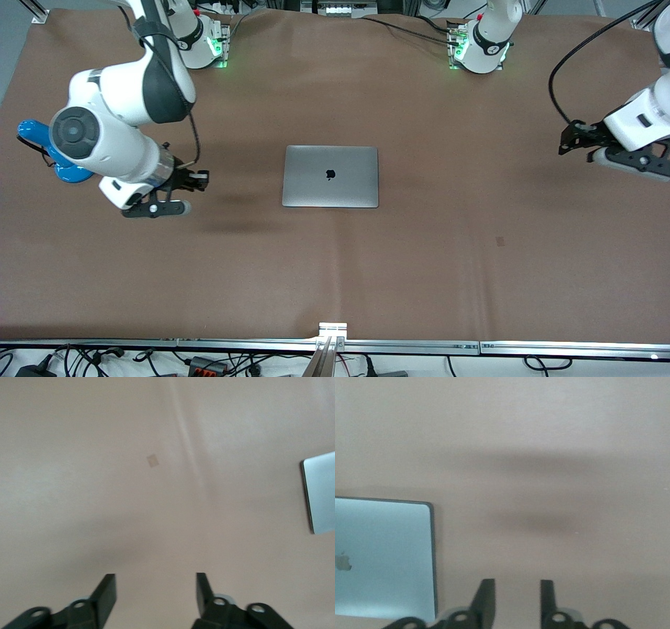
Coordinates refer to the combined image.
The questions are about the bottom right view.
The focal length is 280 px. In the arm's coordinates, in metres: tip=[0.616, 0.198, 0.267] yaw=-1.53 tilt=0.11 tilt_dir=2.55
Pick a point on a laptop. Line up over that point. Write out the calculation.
Laptop: at (368, 555)
Where the gripper would land: (540, 497)
Gap right in the image ≈ -0.280 m
Gap up in the image ≈ -0.096 m
Image right, in the arm's axes = (cos(yaw), sin(yaw)) = (cos(-1.53), sin(-1.53)) = (0.041, -0.999)
Image up, in the arm's axes = (-sin(yaw), cos(yaw)) = (0.999, 0.041)
Move = gap right × image right + gap up × image up = -0.280 × (0.041, -0.999) + (-0.096) × (0.999, 0.041) = (-0.107, 0.276) m
Goal = tip + move = (0.616, 0.198) + (-0.107, 0.276) = (0.509, 0.474) m
Length of the move = √((-0.107)² + 0.276²) = 0.296 m
Lined up before moving (within 0.02 m)? 0.296 ≥ 0.02, so no
